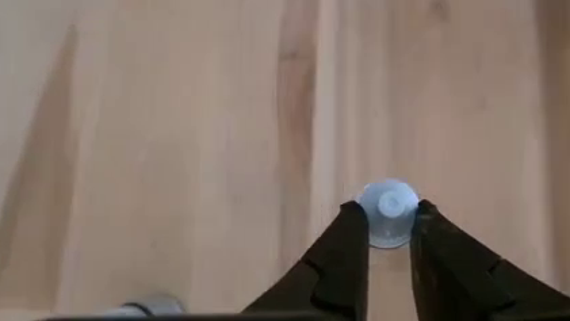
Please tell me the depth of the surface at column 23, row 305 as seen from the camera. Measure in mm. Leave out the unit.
180

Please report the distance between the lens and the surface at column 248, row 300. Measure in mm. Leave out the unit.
164

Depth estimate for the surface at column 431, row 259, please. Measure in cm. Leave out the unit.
7.8

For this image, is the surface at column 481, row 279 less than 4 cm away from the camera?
No

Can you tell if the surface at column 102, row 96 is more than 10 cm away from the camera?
Yes

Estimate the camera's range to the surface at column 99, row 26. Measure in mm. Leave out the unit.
197

